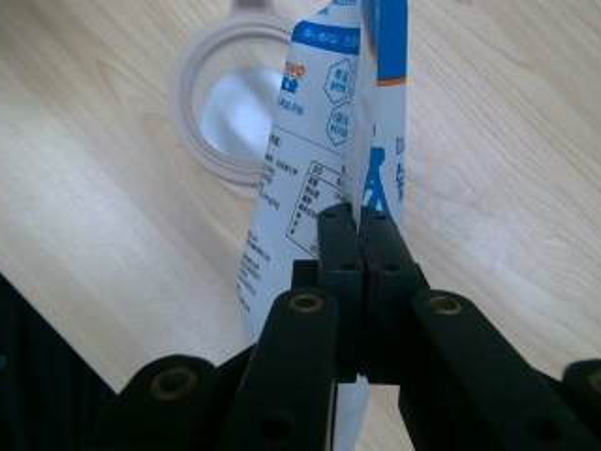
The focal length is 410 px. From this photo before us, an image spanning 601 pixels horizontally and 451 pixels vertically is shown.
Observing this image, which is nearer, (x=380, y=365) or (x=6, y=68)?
(x=380, y=365)

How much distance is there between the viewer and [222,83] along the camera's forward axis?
234mm

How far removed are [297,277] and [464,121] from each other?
0.790 ft

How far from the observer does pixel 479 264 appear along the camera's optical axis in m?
0.281

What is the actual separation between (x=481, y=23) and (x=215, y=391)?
317 millimetres

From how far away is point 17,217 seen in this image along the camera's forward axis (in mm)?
273

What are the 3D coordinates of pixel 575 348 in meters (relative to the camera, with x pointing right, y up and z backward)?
(0.196, -0.088, -0.281)

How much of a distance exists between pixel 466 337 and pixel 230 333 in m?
0.229

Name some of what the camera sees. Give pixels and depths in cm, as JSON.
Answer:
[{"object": "white-and-blue printed packet", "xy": [323, 141], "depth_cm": 13.8}]

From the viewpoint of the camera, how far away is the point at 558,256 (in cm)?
28.3

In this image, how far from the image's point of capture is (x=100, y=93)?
0.909ft

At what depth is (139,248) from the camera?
10.81 inches

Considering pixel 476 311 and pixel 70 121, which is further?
pixel 70 121

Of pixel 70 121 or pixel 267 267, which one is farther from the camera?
pixel 70 121

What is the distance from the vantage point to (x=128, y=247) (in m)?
0.274

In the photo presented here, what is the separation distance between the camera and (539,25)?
287 mm

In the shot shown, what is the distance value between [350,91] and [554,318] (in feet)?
0.821

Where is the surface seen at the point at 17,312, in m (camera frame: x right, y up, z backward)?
(-0.208, -0.065, -0.308)
